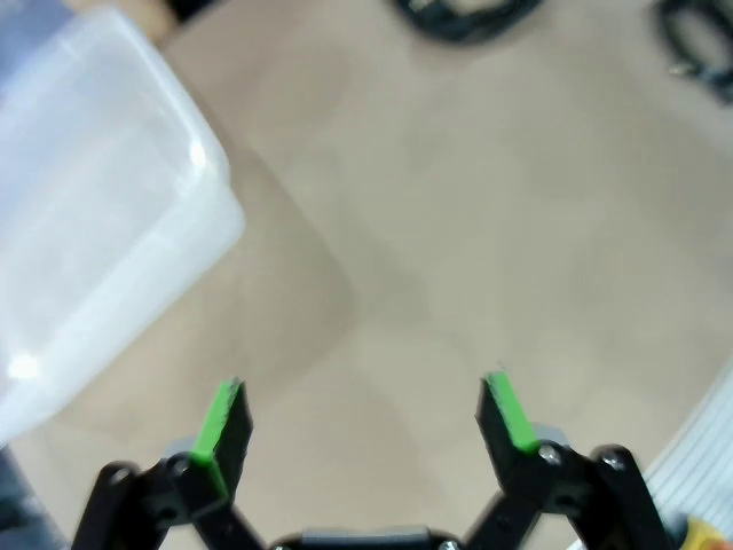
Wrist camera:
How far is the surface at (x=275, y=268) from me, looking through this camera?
~30.4 centimeters.
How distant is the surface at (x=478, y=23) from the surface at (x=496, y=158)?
~12.9 centimeters.
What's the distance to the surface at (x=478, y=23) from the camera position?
~30.3 centimeters.
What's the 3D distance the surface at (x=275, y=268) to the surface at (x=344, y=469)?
~15.7 centimeters.
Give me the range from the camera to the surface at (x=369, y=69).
~31.8 centimeters.
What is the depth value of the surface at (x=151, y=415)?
~29.6 centimeters.
